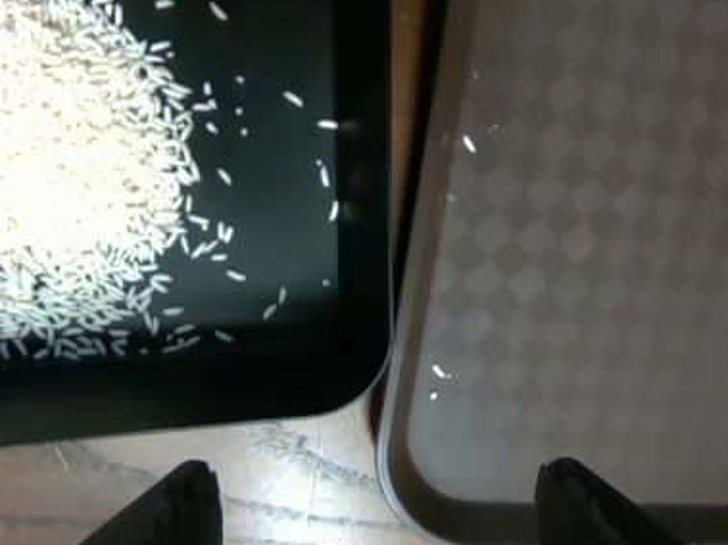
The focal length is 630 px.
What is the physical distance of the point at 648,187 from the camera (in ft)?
0.777

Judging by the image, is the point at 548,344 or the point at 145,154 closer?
the point at 145,154

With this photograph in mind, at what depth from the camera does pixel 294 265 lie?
218 millimetres

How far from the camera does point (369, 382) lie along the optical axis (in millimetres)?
191

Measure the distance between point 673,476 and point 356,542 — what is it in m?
0.142

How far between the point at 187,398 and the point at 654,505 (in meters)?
0.208

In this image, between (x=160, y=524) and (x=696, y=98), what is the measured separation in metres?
0.237

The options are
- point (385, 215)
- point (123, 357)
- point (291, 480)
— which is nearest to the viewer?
point (385, 215)

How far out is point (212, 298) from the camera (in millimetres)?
215

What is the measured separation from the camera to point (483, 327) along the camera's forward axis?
23.8 centimetres

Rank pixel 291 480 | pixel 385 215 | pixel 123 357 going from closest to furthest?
pixel 385 215 < pixel 123 357 < pixel 291 480

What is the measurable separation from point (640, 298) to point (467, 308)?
73 millimetres

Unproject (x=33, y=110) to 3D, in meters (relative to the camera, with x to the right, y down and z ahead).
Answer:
(-0.101, -0.050, 0.191)

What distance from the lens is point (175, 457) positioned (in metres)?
0.230

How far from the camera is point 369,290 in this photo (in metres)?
0.207

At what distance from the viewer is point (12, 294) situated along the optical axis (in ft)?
0.665

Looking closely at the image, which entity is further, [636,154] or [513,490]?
[513,490]

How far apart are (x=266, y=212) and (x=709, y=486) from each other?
23.2 centimetres

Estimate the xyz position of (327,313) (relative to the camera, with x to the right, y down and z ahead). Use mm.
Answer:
(-13, 15, 224)

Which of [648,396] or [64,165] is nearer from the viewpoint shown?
[64,165]

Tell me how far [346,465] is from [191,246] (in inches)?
4.07

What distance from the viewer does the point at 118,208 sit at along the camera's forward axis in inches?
7.94

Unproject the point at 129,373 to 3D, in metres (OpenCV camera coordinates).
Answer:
(-0.079, 0.034, 0.212)
